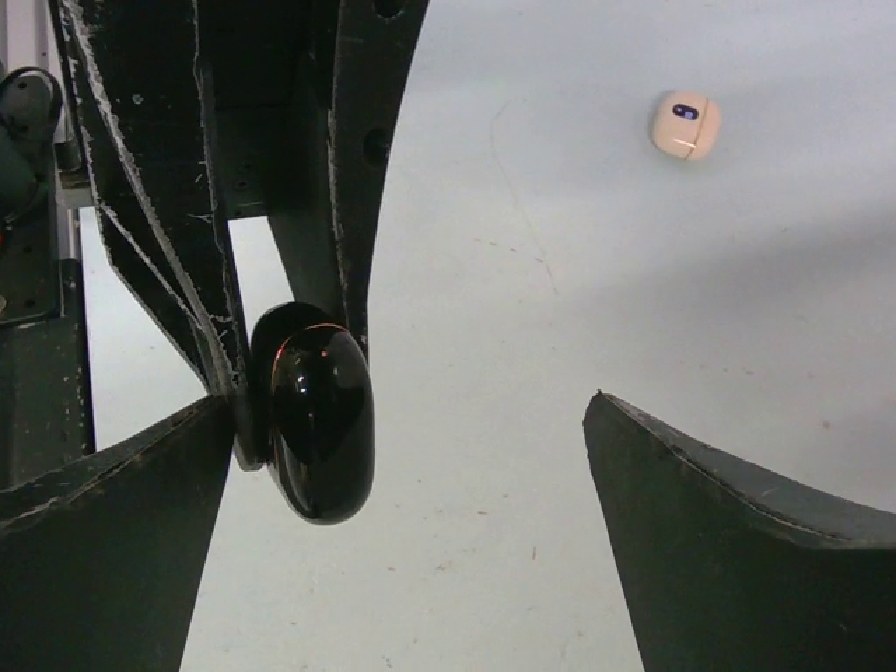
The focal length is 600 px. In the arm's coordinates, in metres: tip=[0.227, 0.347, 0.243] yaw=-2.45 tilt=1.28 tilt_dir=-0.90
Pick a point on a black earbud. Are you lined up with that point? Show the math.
Black earbud: at (308, 381)
Where the gripper would land if lowered vertically: (389, 515)
Error right in the image ≈ -0.023 m
Error up in the image ≈ 0.001 m
Image right, in the arm's axes = (cos(yaw), sin(yaw)) = (cos(-2.45), sin(-2.45)) = (-0.770, -0.638)
Image up, in the arm's axes = (-sin(yaw), cos(yaw)) = (0.638, -0.770)
Move = error right × image right + error up × image up = -0.023 × (-0.770, -0.638) + 0.001 × (0.638, -0.770) = (0.018, 0.014) m
Target = tip + move = (0.227, 0.347) + (0.018, 0.014) = (0.245, 0.361) m
Length of the move = √(0.018² + 0.014²) = 0.023 m
Lined up (within 0.02 m)? 0.023 ≥ 0.02, so no
